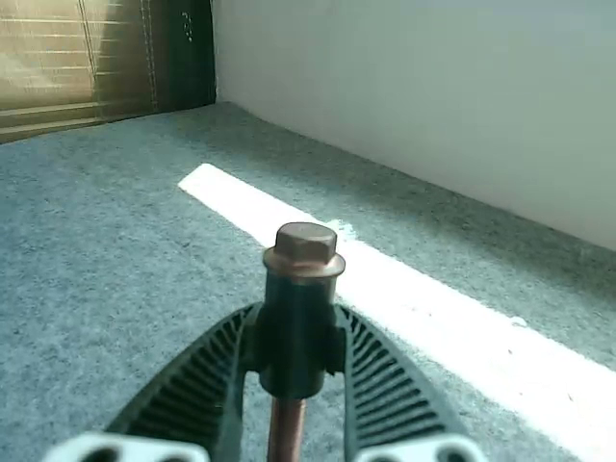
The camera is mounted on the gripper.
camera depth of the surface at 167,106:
0.724 metres.
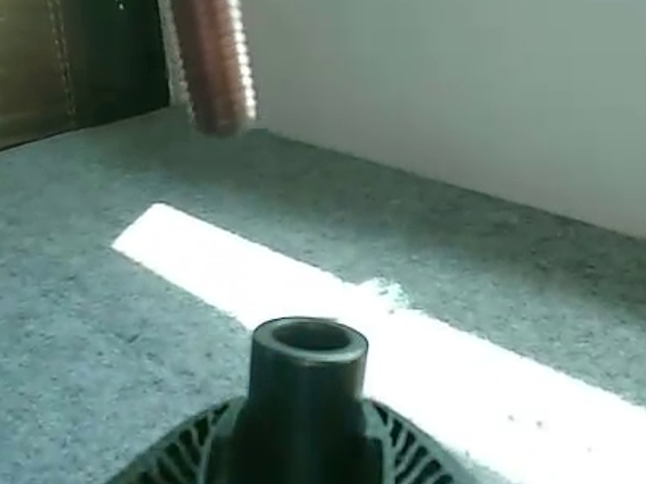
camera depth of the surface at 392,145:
0.608 metres.
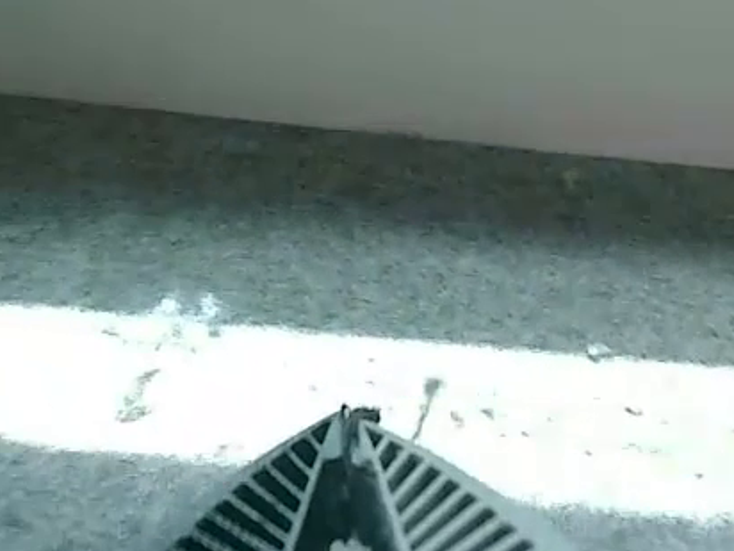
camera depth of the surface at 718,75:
0.449 metres.
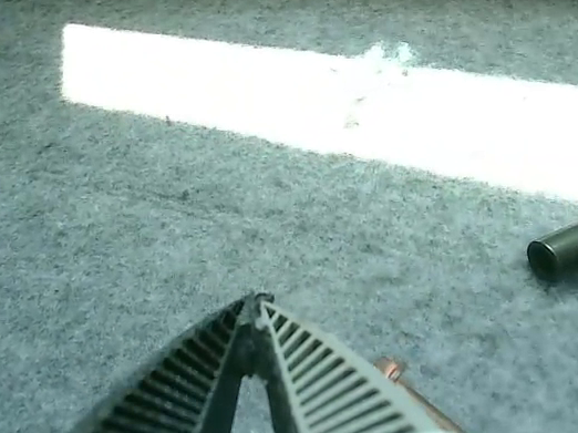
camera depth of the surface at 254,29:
0.324 metres.
